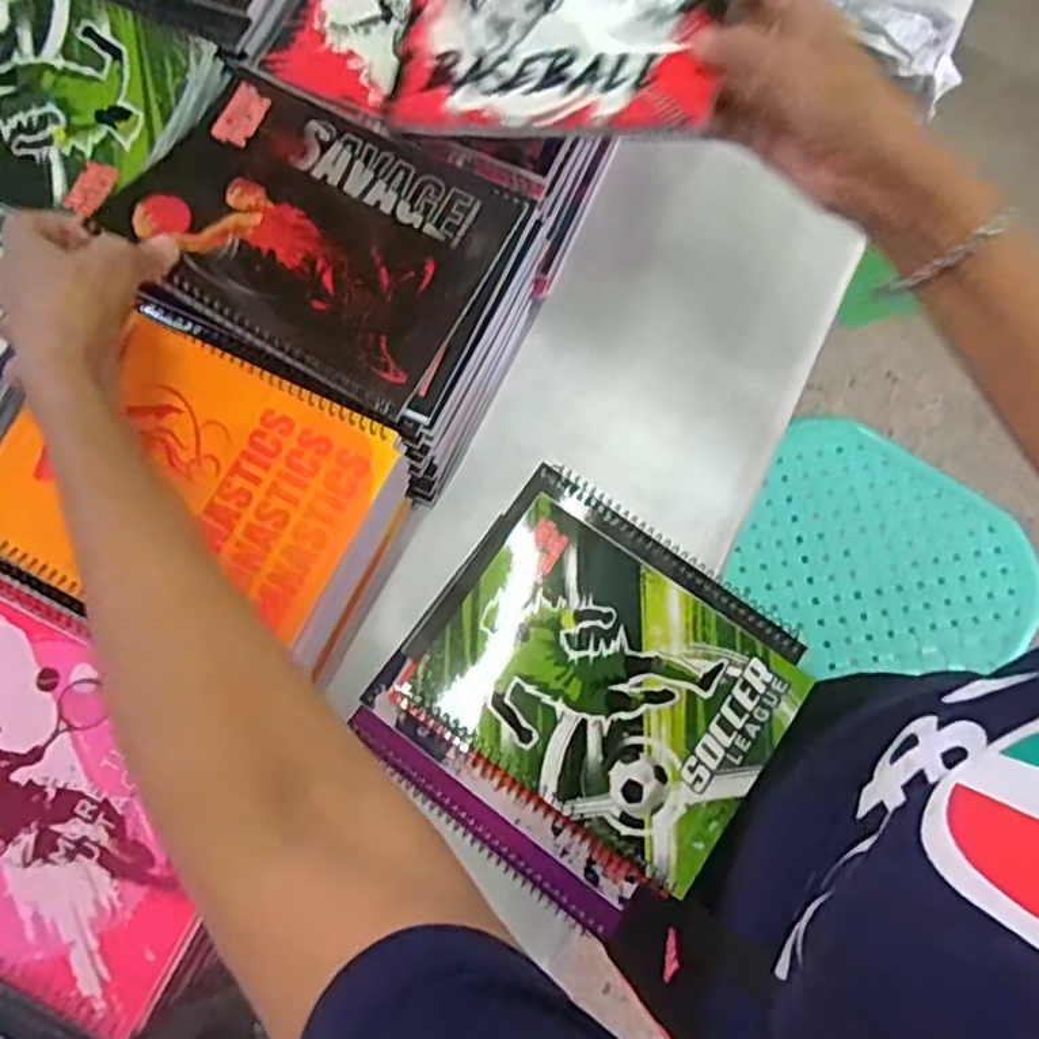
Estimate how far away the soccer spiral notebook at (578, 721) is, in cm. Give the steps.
Opposite edges: (460, 595), (738, 804)
Physical size ≈ 20.9 cm
Size in pixels = √((738 - 460)² + (804 - 595)²) = 348 px
Focal length ≈ 780 px
Depth = focal length · physical size / size in pixels = 780 · 20.9 / 348 = 46.8 cm
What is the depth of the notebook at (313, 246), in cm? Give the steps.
Opposite edges: (151, 164), (452, 334)
Physical size ≈ 19.5 cm
Size in pixels = √((452 - 151)² + (334 - 164)²) = 346 px
Depth = focal length · physical size / size in pixels = 780 · 19.5 / 346 = 44.0 cm
